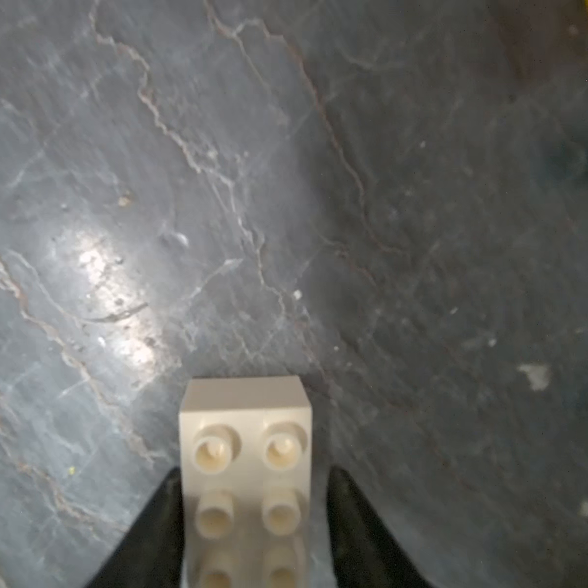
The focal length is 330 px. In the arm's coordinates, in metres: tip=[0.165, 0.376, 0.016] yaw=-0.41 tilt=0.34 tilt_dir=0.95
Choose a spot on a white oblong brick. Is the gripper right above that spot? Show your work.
White oblong brick: pixel (245, 447)
Where the gripper would land: (263, 482)
Error right in the picture ≈ -0.006 m
Error up in the picture ≈ 0.020 m
Picture right, in the arm's axes = (cos(yaw), sin(yaw)) = (cos(-0.41), sin(-0.41)) = (0.917, -0.399)
Picture up, in the arm's axes = (-sin(yaw), cos(yaw)) = (0.399, 0.917)
Move = error right × picture right + error up × picture up = -0.006 × (0.917, -0.399) + 0.020 × (0.399, 0.917) = (0.002, 0.021) m
New position = tip + move = (0.165, 0.376) + (0.002, 0.021) = (0.167, 0.397) m
Length of the move = √(0.002² + 0.021²) = 0.021 m
Lined up (within 0.02 m)? 0.021 ≥ 0.02, so no
